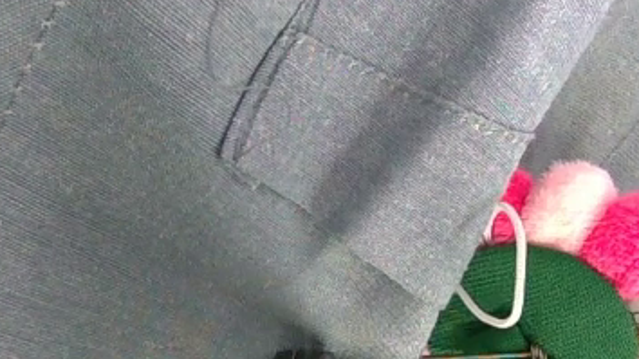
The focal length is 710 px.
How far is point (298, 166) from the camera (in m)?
0.116
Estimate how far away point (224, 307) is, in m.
0.124
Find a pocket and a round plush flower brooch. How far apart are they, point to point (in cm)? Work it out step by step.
Pocket: at (401, 172), depth ≈ 11.8 cm
Round plush flower brooch: at (573, 285), depth ≈ 13.1 cm
Offset in the image plane ≈ 3.9 cm
Depth offset = 13.1 − 11.8 = 1.3 cm
Distance = √(offset in the image plane² + depth offset²) = √(3.9² + 1.3²) = 4.1 cm
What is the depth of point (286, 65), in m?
0.109
